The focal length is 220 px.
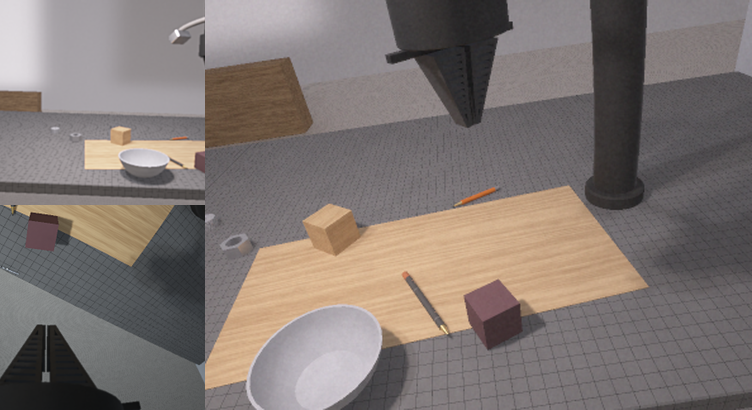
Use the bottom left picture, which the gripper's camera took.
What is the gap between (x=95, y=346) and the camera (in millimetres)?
1690

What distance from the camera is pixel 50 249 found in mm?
320

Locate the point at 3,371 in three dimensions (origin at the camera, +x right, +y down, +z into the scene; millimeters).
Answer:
(-831, 577, 1722)

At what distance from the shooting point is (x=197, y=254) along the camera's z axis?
448 millimetres

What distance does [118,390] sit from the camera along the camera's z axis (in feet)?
7.56

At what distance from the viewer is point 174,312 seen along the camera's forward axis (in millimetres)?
549

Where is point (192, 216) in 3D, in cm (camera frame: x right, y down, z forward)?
(18.5, -16.8, 38.6)

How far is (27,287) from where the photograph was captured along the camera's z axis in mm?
1218

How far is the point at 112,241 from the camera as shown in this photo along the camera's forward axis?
384 millimetres

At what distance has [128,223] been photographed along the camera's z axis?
0.37 meters

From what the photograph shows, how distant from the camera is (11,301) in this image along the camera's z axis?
49.48 inches

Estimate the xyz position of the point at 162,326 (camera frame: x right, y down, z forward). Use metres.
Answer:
(0.159, 0.052, 0.574)

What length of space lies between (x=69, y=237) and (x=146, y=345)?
1585 millimetres
